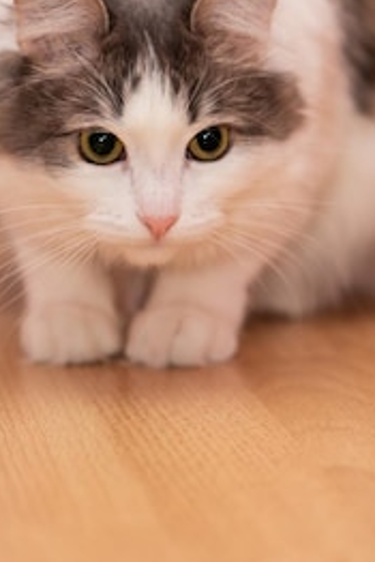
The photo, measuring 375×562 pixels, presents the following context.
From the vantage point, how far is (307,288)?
2.06m

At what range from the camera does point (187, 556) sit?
4.45 feet

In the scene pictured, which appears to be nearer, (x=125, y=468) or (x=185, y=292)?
(x=125, y=468)

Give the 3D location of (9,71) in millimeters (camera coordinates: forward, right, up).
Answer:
(1804, -153, 179)

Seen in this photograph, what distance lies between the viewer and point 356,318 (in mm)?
2083

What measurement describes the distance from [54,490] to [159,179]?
0.30 m

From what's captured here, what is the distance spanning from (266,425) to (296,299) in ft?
1.35

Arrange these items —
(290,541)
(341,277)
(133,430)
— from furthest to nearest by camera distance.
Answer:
(341,277) → (133,430) → (290,541)

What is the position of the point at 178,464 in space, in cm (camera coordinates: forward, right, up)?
(157, -1, -13)

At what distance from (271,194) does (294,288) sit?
237 millimetres

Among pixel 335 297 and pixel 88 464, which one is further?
pixel 335 297

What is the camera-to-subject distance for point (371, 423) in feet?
5.49

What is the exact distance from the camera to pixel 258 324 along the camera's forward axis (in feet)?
6.75

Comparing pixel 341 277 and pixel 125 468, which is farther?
pixel 341 277

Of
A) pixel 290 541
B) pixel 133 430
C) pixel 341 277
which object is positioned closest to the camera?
pixel 290 541

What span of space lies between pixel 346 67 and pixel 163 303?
0.96 feet

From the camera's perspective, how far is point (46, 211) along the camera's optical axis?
180 centimetres

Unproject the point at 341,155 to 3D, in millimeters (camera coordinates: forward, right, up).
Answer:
(1988, 146, 118)

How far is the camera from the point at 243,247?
1851 mm

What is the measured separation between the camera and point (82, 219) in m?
1.75

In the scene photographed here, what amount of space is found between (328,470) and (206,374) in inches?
12.4

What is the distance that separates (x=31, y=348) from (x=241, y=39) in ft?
1.14

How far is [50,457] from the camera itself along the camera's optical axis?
62.8 inches
